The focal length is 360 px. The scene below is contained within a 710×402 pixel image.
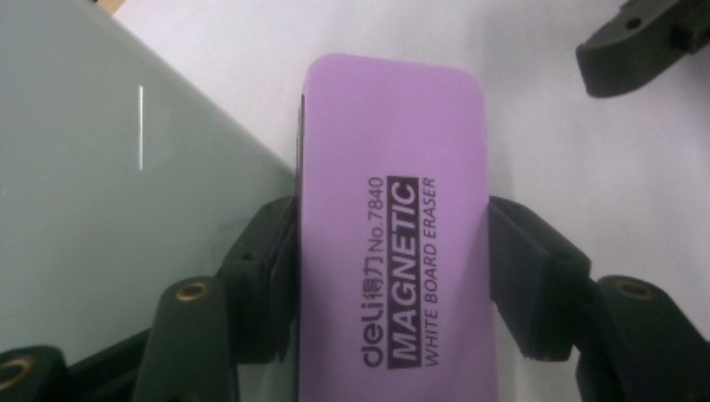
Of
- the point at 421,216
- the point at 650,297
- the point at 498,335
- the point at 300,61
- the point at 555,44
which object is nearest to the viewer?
the point at 650,297

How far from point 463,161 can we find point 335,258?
38 millimetres

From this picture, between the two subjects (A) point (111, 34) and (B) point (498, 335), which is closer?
(A) point (111, 34)

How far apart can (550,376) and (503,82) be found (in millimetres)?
140

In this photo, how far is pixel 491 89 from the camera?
0.620 ft

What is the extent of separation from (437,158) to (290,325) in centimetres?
5.1

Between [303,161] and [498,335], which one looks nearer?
[303,161]

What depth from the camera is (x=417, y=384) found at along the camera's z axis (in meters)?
0.077

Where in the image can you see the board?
[109, 185]

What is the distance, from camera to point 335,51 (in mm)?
237

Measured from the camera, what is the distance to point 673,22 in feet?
0.290

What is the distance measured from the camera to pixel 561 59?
190 millimetres

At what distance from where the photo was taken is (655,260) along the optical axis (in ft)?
0.425

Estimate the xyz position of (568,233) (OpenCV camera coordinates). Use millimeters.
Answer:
(83, 13, 141)

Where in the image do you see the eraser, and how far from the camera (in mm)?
(392,226), 81 mm

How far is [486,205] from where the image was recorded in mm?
87

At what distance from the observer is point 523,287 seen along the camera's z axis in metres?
0.073

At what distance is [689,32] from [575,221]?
73mm

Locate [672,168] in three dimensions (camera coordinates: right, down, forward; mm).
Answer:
(128, -13, 146)
